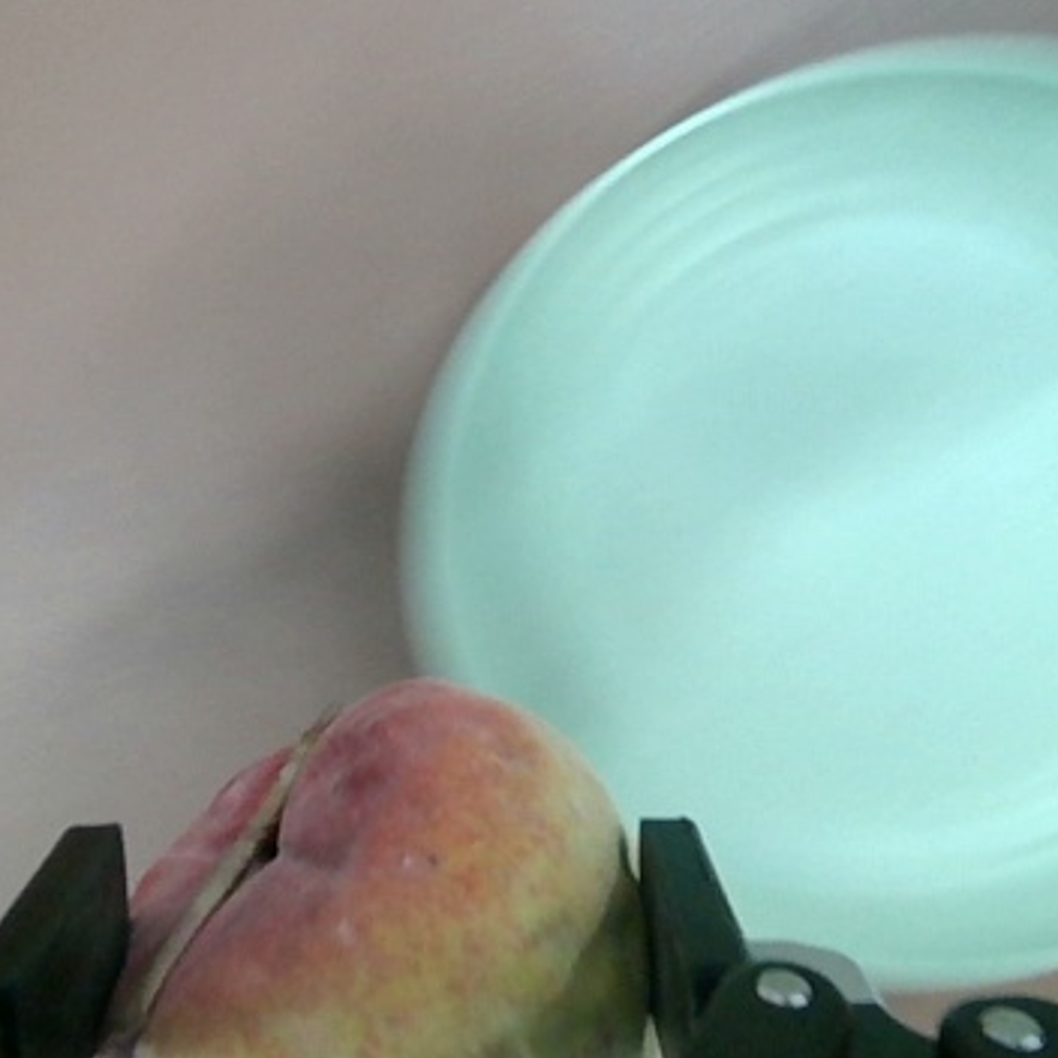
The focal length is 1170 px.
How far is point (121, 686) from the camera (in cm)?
33.3
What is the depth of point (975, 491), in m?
0.28
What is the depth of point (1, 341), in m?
0.31
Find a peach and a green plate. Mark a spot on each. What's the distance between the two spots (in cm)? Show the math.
Peach: pixel (395, 948), depth ≈ 12.3 cm
Green plate: pixel (933, 497), depth ≈ 28.2 cm
Difference in the image plane ≈ 12.8 cm
Depth difference = 28.2 - 12.3 = 15.9 cm
Straight-line distance = √(difference in the image plane² + depth difference²) = √(12.8² + 15.9²) = 20.4 cm
